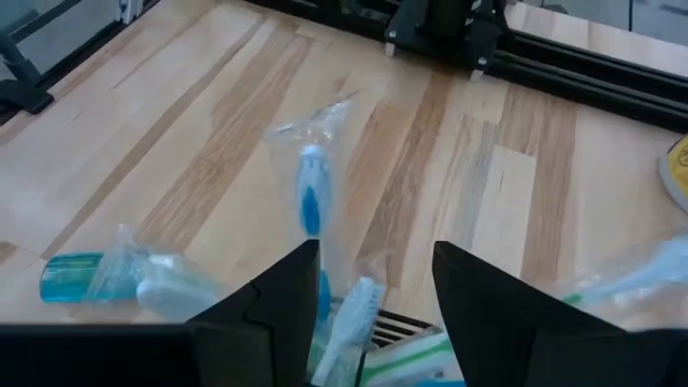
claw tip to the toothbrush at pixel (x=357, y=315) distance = 2.2 inches
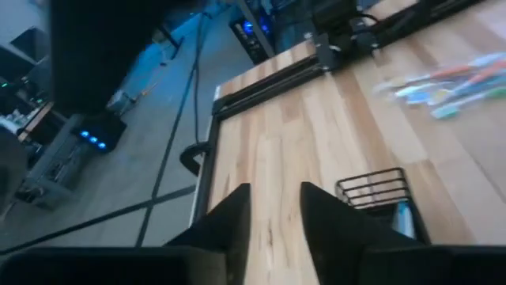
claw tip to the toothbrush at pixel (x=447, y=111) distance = 15.7 inches
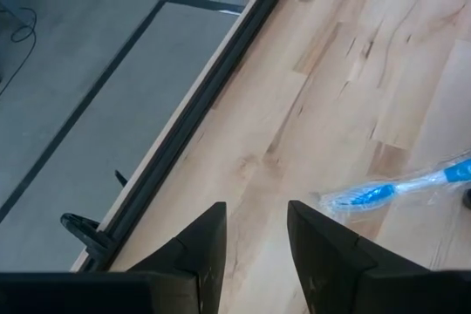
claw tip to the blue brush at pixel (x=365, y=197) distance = 2.3 inches
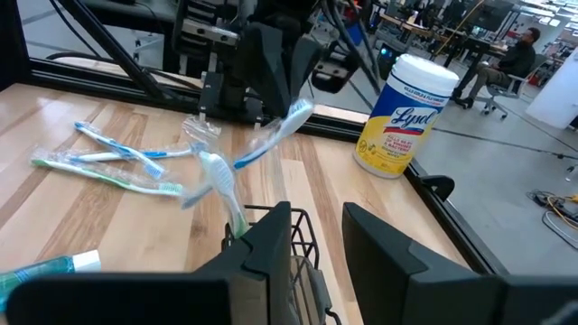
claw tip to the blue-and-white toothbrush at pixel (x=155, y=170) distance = 14.4 inches
